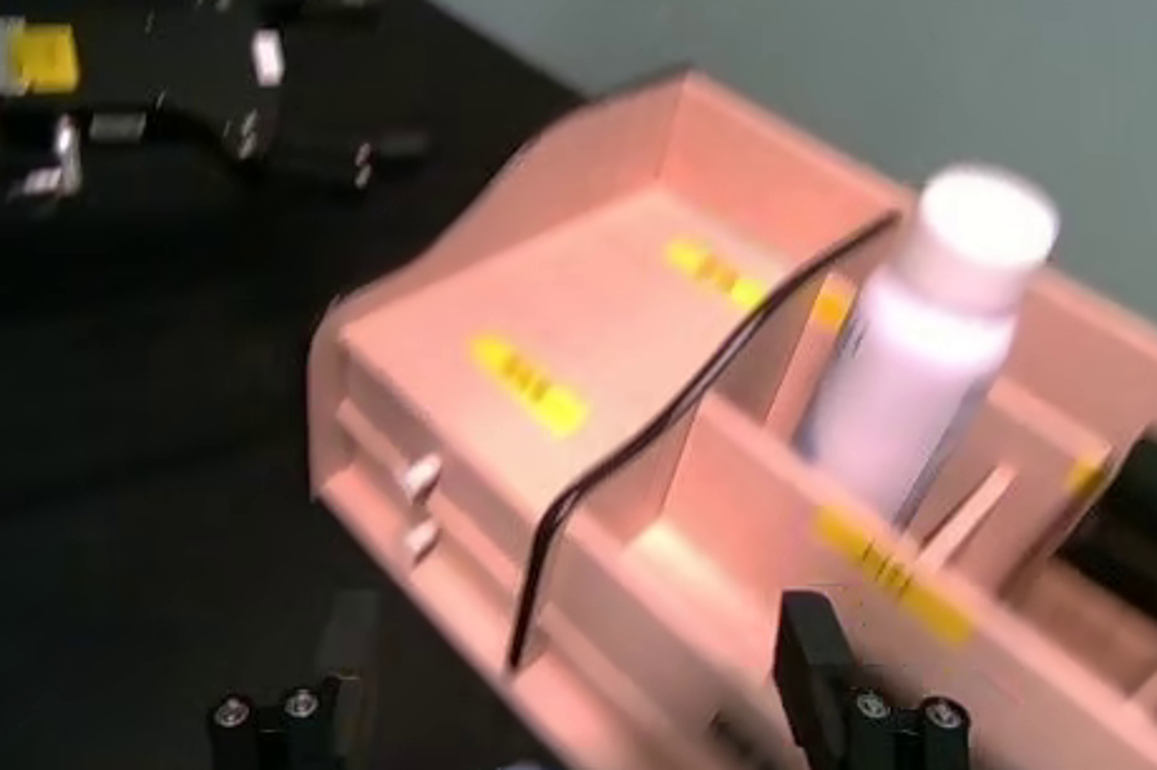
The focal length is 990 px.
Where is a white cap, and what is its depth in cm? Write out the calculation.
Location: (979, 240)
Edge pixels: (915, 213), (1040, 266)
Apparent size = sqrt((1040 - 915)^2 + (266 - 213)^2) = 136 px
True size ≈ 3.3 cm
Depth = focal length * true size / apparent size = 990 * 3.3 / 136 = 24.0 cm
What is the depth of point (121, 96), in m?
0.345
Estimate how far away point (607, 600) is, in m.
0.284
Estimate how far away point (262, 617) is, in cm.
34.5
